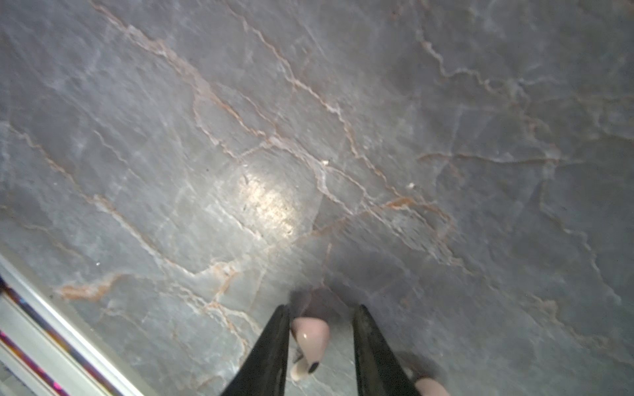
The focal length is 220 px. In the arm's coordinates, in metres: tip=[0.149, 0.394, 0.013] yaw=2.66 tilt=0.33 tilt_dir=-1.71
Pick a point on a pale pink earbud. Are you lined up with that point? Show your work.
Pale pink earbud: at (311, 330)
Where the gripper would land: (320, 319)
Error right in the picture ~ -0.003 m
Error up in the picture ~ -0.004 m
Picture right, in the arm's axes = (cos(yaw), sin(yaw)) = (cos(2.66), sin(2.66)) = (-0.886, 0.463)
Picture up, in the arm's axes = (-sin(yaw), cos(yaw)) = (-0.463, -0.886)
Move = error right * picture right + error up * picture up = -0.003 * (-0.886, 0.463) + (-0.004) * (-0.463, -0.886) = (0.005, 0.002) m
Goal = tip + move = (0.149, 0.394) + (0.005, 0.002) = (0.154, 0.396) m
Distance to move = sqrt(0.005**2 + 0.002**2) = 0.005 m
Lined up (within 0.02 m)? 0.005 < 0.02, so yes
